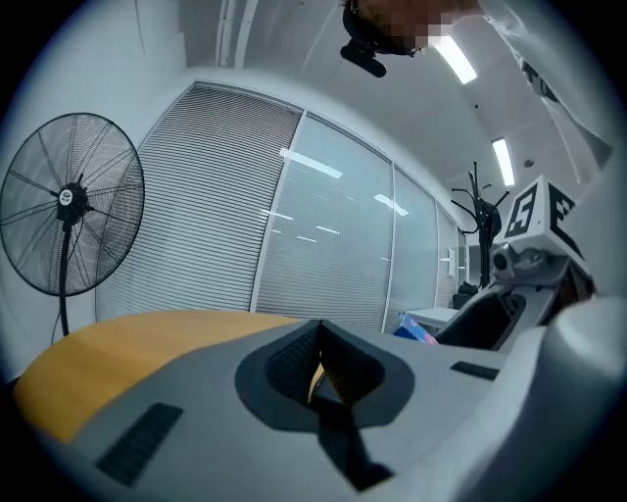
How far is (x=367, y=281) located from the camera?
1.126 metres

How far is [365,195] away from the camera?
1.201 m

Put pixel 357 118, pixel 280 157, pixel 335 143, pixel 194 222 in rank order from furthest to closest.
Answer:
pixel 357 118 → pixel 335 143 → pixel 280 157 → pixel 194 222

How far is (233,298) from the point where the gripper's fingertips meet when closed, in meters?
0.815

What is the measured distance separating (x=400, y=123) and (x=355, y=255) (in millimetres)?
2204

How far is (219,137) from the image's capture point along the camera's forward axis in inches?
29.88

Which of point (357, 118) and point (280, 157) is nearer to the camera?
point (280, 157)

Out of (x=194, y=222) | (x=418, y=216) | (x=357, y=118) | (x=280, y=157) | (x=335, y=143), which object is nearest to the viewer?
(x=194, y=222)

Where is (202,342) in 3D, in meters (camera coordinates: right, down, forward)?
(-0.322, 0.270, 0.321)

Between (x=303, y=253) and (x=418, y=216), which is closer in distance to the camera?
(x=303, y=253)

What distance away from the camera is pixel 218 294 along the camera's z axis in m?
0.714

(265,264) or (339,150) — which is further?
(339,150)

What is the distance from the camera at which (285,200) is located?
91.1 centimetres

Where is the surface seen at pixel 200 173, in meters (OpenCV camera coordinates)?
(-0.694, -0.460, 0.709)

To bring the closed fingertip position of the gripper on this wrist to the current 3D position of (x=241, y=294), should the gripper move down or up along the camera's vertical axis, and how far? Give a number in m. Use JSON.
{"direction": "down", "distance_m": 0.206}

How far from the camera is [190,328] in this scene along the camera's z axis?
36.5 centimetres

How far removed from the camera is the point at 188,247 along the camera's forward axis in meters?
0.668

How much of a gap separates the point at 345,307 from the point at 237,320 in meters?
0.732

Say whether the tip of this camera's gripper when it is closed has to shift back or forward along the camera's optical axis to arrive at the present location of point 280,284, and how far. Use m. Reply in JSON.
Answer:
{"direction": "forward", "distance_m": 0.747}

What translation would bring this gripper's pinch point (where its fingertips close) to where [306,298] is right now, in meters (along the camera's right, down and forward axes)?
(-0.062, 0.265, 0.801)

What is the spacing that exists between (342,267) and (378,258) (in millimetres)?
382

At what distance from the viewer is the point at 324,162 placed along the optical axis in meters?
1.062

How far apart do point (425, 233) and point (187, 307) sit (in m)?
2.346

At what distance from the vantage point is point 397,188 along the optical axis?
1.420m

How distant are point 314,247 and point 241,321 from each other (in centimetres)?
60.4

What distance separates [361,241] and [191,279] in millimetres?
1156

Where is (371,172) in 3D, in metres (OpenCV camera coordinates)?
(0.546, -0.734, 1.273)
